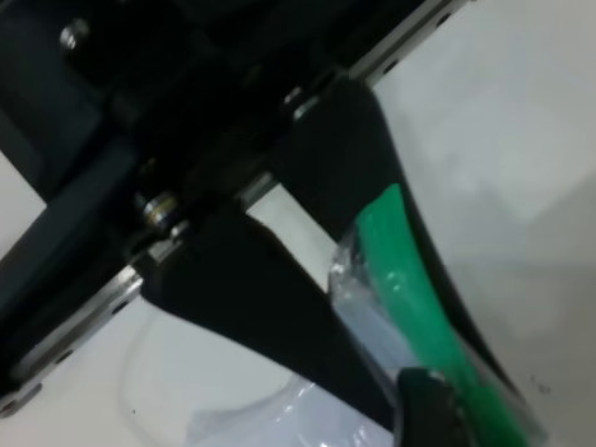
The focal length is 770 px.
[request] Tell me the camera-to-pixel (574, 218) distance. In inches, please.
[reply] Approx. 11 inches.
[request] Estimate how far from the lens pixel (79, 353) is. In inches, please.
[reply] Approx. 15 inches.
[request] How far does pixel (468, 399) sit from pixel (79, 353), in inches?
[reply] Approx. 12 inches.
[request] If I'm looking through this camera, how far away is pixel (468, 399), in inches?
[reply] Approx. 4 inches.
